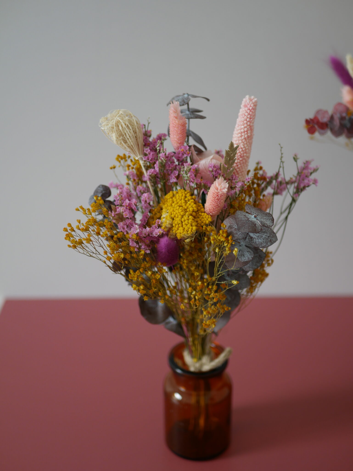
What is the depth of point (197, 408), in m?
0.633
